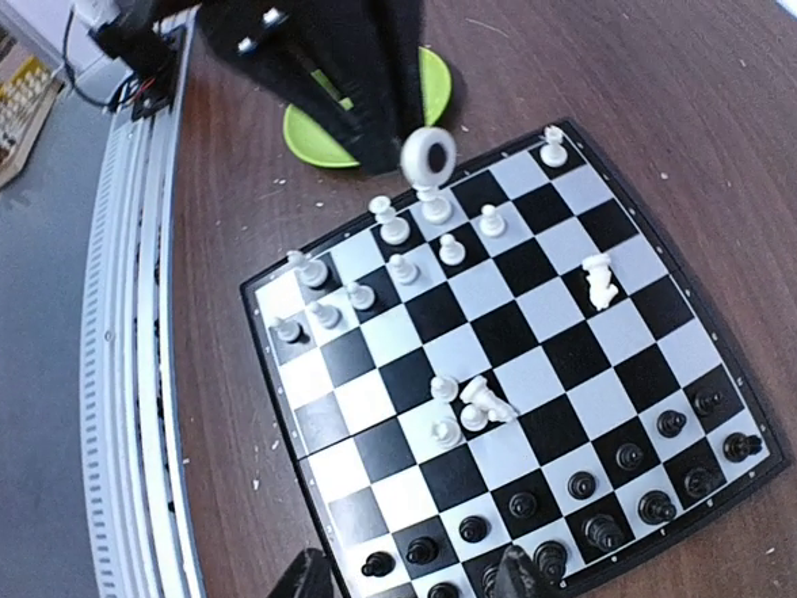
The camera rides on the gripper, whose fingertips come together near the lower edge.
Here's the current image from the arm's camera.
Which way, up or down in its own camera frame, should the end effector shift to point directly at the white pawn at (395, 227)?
Up.

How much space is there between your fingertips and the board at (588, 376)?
0.189 m.

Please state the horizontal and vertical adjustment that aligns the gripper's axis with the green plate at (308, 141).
Left 0.085 m and up 0.080 m.

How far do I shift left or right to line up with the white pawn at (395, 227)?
Left 0.009 m.

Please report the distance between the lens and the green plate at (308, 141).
0.371 m.

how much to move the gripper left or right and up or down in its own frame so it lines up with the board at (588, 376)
Right 0.103 m and down 0.041 m.

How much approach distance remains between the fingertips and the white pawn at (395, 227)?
0.240 m.

